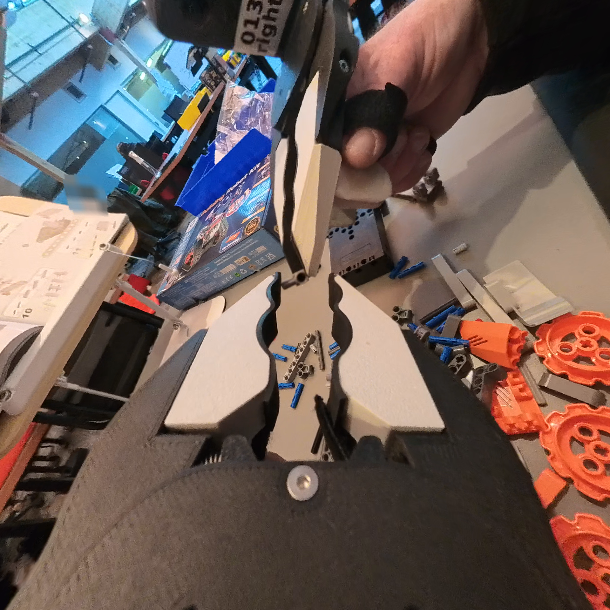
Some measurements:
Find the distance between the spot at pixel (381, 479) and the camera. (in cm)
approx. 4.9 centimeters
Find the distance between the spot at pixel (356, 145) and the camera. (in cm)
approx. 13.3 centimeters
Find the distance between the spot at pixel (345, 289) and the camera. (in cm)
approx. 11.6 centimeters
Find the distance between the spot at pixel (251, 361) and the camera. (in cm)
approx. 8.1 centimeters
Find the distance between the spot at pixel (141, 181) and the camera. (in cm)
approx. 269.4 centimeters
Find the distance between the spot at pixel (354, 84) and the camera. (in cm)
approx. 14.2 centimeters
